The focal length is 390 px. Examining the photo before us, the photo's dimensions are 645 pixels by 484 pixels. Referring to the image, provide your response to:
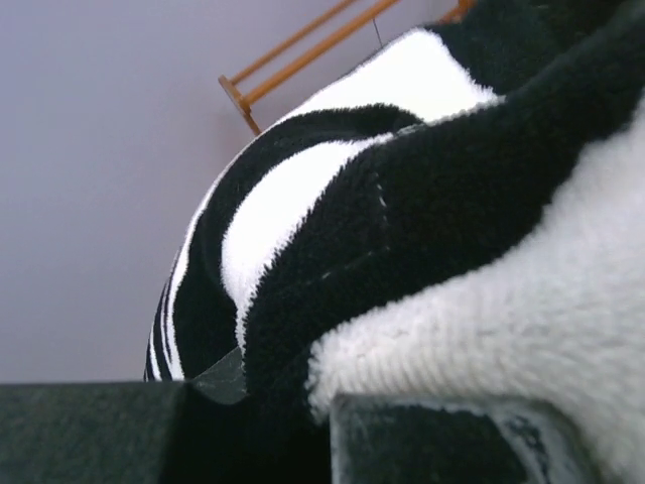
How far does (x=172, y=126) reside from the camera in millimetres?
642

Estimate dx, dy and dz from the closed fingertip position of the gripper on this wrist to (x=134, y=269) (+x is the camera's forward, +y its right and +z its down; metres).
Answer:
(0.512, -0.319, 0.016)

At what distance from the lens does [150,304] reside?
699 mm

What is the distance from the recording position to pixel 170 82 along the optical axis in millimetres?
621

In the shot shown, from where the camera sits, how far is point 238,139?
0.738 metres

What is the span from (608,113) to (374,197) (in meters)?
0.032

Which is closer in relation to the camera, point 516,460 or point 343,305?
point 516,460

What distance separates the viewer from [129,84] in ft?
1.900

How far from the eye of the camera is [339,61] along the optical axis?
742 mm

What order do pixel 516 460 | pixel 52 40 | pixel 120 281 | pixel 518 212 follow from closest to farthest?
pixel 516 460, pixel 518 212, pixel 52 40, pixel 120 281

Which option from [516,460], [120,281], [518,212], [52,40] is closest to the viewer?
[516,460]

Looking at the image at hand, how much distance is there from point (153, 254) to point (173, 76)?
0.976ft

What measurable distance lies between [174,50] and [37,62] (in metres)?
0.188

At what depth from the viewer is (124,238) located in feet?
2.085

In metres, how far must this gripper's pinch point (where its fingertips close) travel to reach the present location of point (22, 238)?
0.565

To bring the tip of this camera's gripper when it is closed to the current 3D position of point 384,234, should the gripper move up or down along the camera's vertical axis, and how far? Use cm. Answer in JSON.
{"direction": "up", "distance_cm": 2.7}

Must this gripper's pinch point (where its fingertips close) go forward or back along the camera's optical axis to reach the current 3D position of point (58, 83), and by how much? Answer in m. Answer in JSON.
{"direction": "forward", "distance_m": 0.371}

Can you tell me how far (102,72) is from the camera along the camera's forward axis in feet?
1.809

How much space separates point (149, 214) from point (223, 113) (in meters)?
0.220

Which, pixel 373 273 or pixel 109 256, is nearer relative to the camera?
pixel 373 273

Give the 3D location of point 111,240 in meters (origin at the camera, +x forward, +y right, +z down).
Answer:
(0.620, -0.345, -0.008)

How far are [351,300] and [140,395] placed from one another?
3.6 centimetres

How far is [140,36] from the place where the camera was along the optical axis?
22.56 inches

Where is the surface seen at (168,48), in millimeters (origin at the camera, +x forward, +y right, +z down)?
(606, -248, -307)

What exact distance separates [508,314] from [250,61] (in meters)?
0.762

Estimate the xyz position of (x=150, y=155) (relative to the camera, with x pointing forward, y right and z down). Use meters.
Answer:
(0.629, -0.286, -0.145)

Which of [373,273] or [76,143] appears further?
[76,143]
